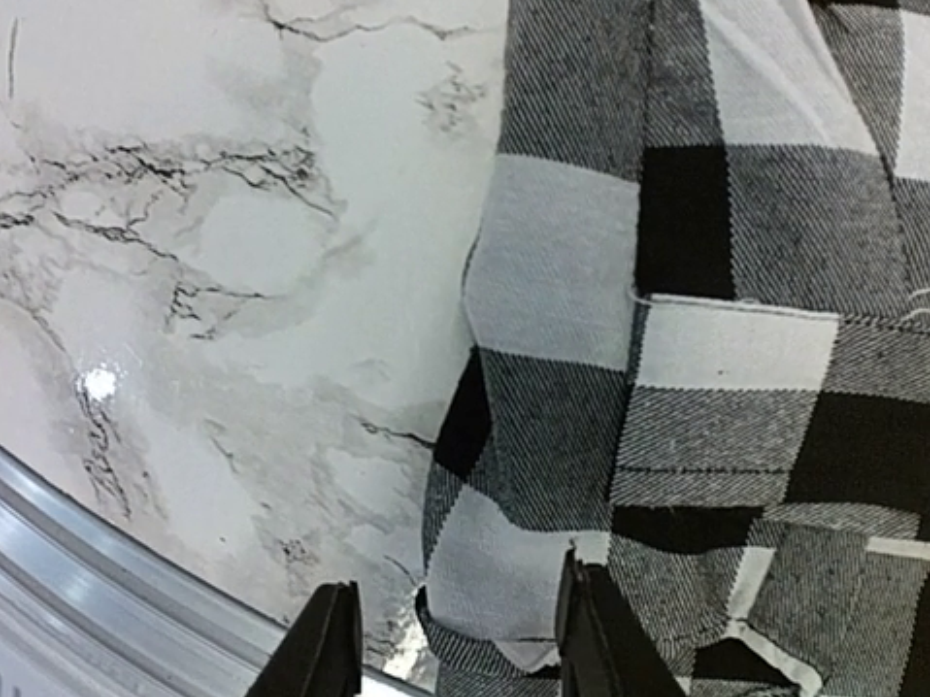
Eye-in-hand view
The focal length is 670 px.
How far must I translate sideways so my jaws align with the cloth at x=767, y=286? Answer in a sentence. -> It comes to 2.6 inches right.
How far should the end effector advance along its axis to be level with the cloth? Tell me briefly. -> The cloth: 1.9 inches.
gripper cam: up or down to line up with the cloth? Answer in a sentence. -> It's up.
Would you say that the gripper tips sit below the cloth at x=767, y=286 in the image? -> Yes.
